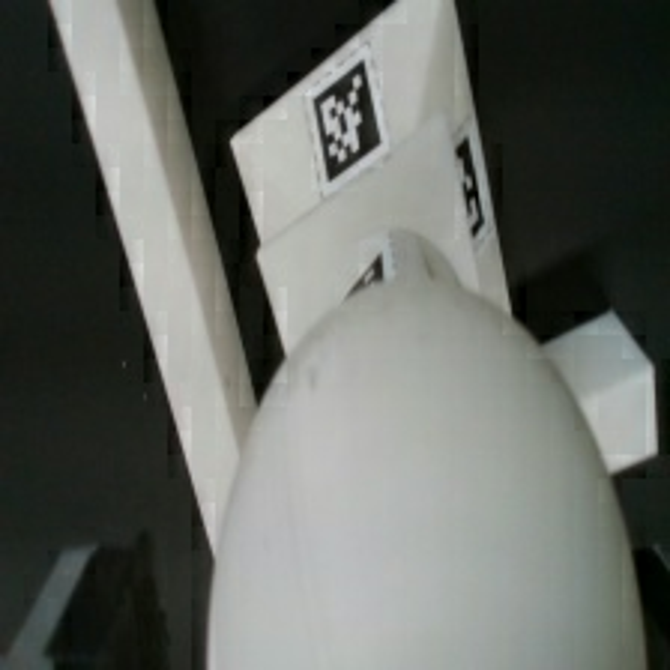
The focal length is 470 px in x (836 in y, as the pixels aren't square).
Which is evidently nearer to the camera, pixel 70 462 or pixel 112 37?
pixel 112 37

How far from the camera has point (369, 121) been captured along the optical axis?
0.169 m

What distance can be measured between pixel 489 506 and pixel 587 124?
14.8 centimetres

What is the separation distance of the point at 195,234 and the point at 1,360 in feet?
0.353

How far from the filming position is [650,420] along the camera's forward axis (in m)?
0.174

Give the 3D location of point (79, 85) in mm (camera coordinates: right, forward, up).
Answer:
(-84, 153, 44)

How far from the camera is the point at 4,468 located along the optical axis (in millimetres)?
223

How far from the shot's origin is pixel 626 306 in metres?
0.197

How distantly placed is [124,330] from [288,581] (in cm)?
16.3

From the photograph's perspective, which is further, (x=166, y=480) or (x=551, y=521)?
(x=166, y=480)

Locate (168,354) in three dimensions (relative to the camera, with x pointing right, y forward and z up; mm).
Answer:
(-63, 174, -5)

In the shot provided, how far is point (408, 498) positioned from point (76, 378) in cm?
19.2

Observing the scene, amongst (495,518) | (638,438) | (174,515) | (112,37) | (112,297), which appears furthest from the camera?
(174,515)

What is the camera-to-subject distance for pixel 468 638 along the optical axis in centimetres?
6.4

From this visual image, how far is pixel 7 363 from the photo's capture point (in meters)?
0.211

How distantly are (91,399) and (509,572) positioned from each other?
200 millimetres

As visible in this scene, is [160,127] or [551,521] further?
[160,127]

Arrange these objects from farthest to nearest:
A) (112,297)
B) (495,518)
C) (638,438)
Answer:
(112,297)
(638,438)
(495,518)

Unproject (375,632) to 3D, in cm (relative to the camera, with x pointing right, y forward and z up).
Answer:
(0.5, 6.5, -2.3)

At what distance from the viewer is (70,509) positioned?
0.743ft

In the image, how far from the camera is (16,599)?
239 millimetres

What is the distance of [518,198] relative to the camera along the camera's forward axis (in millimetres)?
189

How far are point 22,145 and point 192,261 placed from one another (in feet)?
0.271
